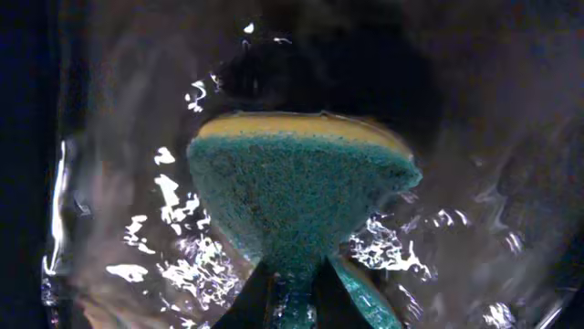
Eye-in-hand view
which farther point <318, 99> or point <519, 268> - point <519, 268>
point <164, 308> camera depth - 11.1 cm
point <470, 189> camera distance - 10.7 cm
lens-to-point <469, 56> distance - 9.2 cm
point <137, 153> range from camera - 9.0 cm
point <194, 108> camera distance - 8.3 cm
